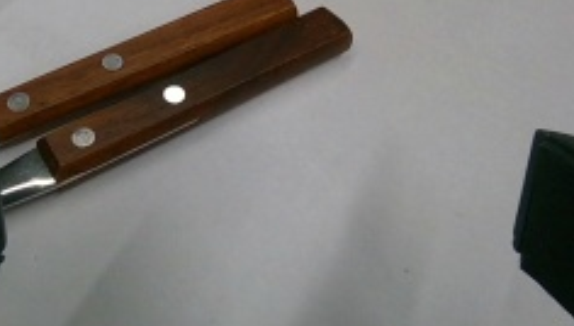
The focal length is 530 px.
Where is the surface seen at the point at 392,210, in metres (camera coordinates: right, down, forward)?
(0.027, 0.012, 0.145)

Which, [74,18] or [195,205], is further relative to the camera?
[74,18]

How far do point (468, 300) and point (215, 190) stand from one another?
0.217ft

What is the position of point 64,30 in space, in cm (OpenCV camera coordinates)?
(-6.9, -4.1, 15.4)

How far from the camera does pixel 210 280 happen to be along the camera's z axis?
0.125 metres

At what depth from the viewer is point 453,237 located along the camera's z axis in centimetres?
14.5

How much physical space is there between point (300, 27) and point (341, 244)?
66mm

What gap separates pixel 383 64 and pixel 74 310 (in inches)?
4.56

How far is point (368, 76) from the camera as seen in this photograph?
0.169 metres

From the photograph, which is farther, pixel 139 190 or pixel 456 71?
pixel 456 71

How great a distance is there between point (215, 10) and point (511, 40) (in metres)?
0.104

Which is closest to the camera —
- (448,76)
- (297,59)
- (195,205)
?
(195,205)

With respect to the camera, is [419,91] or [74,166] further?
[419,91]

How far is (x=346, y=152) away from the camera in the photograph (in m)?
0.152

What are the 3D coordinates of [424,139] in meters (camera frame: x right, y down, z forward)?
(0.039, -0.007, 0.160)

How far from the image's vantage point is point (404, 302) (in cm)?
13.2

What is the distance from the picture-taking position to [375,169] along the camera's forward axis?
0.151m

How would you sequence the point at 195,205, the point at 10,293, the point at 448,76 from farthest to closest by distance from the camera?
1. the point at 448,76
2. the point at 195,205
3. the point at 10,293

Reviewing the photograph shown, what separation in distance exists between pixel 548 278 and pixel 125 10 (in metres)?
0.136

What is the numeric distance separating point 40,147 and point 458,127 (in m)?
0.118

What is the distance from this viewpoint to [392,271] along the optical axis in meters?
0.136

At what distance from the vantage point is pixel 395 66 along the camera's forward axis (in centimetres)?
17.3

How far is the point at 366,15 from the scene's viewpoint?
0.602 feet
